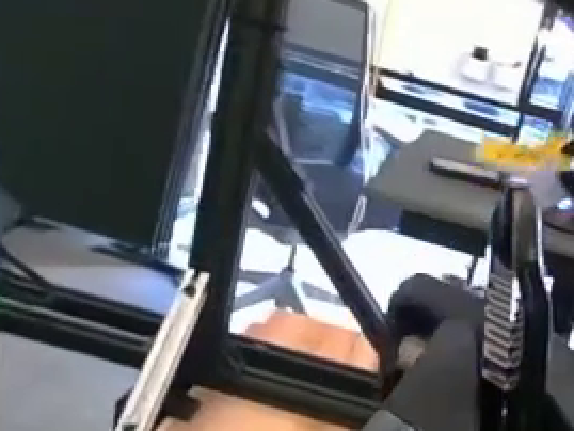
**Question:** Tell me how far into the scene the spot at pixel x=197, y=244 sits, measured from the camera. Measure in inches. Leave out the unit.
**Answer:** 23.5

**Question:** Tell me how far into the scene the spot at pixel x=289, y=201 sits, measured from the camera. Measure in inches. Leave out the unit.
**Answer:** 22.4

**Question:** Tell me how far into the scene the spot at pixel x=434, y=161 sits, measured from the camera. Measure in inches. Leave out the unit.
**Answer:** 44.0

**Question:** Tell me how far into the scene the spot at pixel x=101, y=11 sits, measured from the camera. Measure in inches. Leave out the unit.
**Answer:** 99.6

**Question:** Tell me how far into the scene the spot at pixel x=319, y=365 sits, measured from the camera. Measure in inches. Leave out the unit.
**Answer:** 26.0

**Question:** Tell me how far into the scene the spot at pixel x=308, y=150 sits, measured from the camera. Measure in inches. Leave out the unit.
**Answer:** 99.7

